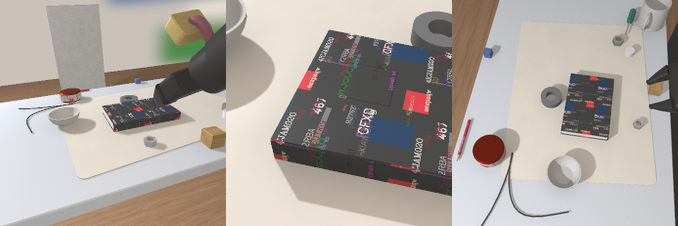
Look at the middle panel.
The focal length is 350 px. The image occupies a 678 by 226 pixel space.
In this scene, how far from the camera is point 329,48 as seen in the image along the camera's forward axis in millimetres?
319

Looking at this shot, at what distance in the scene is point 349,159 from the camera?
0.807ft

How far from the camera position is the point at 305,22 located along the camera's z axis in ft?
1.26

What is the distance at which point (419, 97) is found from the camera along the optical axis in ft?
0.92

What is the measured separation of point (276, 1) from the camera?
411mm

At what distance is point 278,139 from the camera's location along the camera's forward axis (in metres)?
0.25

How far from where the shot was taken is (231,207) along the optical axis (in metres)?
0.25
